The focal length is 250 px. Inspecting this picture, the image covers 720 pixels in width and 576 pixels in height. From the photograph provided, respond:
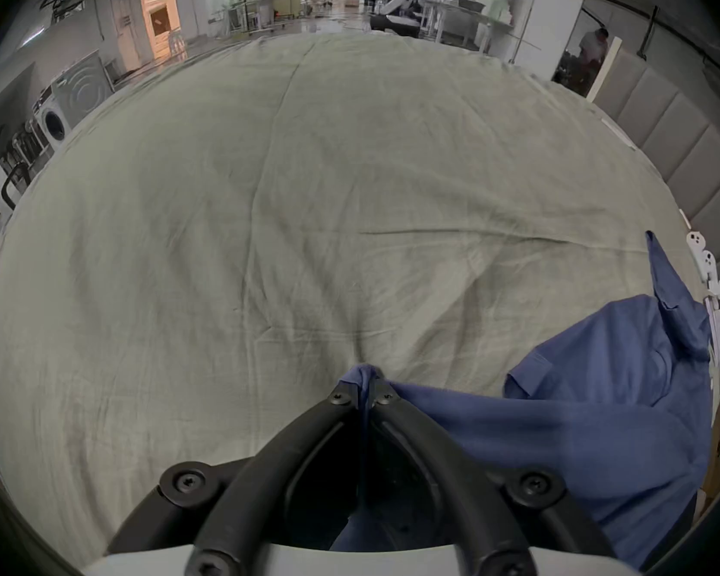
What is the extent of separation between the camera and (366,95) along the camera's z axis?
0.20 m

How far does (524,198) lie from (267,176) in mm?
202

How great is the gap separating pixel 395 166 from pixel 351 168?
0.107ft

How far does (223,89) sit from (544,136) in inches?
16.12

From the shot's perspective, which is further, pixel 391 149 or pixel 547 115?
pixel 547 115

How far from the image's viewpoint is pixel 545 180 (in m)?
0.16

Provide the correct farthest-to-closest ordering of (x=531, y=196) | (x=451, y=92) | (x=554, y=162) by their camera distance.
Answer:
(x=451, y=92)
(x=554, y=162)
(x=531, y=196)

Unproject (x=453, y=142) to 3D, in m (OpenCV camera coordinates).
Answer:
(0.076, -0.118, 0.168)

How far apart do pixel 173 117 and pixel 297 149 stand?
0.19 meters

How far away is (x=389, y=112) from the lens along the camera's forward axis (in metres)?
0.18

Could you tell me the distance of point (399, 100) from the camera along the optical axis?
19.6 centimetres

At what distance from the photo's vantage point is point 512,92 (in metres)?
0.27

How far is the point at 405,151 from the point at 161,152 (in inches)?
8.65

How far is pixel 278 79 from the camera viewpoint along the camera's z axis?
21.8cm

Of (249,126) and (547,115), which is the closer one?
(249,126)

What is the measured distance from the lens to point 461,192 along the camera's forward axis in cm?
16.1

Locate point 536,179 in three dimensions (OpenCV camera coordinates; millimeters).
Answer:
(152, -91, 161)

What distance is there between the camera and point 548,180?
16.4cm

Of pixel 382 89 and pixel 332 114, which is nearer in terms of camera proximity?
pixel 332 114

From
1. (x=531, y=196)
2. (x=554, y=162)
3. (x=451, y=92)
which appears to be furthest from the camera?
(x=451, y=92)

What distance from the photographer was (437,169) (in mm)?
161

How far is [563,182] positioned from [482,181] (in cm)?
10.3

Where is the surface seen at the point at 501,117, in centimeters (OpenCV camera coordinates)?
(16.7, -19.8, 20.9)
